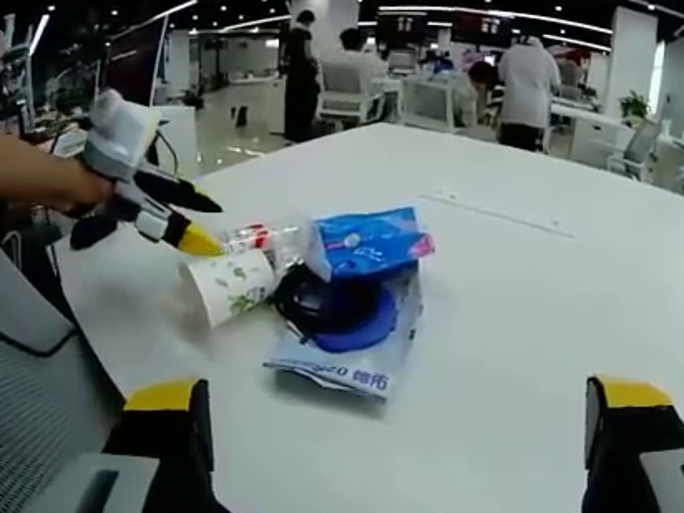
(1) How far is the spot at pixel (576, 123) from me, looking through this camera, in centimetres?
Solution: 237.8 centimetres
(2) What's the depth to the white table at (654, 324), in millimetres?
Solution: 299 millimetres
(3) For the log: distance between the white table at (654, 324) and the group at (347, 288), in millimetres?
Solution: 383 millimetres
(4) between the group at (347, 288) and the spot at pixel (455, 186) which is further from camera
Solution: the spot at pixel (455, 186)
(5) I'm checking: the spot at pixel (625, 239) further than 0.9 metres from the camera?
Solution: no
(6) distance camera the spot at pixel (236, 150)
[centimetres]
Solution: 383.5 centimetres
